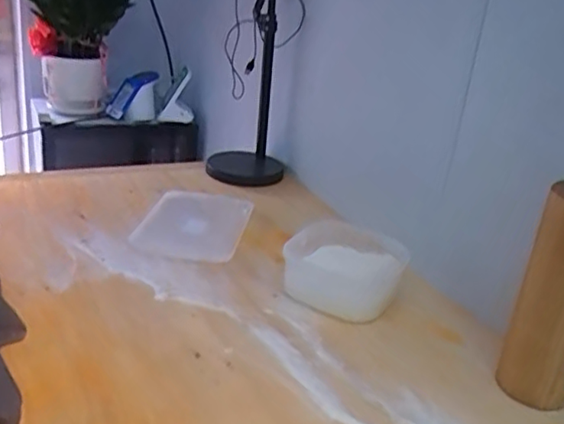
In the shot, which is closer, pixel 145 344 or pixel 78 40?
pixel 145 344

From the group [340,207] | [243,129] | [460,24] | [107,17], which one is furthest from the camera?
[107,17]

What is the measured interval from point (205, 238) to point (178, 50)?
0.895 metres

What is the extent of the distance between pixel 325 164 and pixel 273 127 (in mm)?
151

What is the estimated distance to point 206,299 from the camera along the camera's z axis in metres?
0.804

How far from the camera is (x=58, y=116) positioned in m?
1.591

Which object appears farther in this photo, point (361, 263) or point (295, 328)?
point (361, 263)

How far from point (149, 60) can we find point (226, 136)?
0.589m

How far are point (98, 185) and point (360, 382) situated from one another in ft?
2.153

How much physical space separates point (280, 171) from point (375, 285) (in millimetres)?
496

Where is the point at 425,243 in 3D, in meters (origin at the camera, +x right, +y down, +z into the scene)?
(0.234, 0.052, 0.985)

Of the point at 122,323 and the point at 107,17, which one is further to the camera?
the point at 107,17

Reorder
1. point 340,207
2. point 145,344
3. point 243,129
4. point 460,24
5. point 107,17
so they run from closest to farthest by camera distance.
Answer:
point 145,344 < point 460,24 < point 340,207 < point 243,129 < point 107,17

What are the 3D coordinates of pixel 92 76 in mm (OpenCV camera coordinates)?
(-503, -359, 1600)

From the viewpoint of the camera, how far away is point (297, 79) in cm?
123.8

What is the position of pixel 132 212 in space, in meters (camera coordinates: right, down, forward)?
(-0.256, 0.001, 1.030)

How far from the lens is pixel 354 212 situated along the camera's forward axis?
1139mm

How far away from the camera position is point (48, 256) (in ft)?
2.794

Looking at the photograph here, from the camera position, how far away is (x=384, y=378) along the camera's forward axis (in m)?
0.694

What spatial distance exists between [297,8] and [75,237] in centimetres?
60.8

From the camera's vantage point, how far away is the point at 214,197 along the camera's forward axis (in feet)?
3.651

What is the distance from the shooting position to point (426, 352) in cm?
75.5

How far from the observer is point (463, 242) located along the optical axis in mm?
900
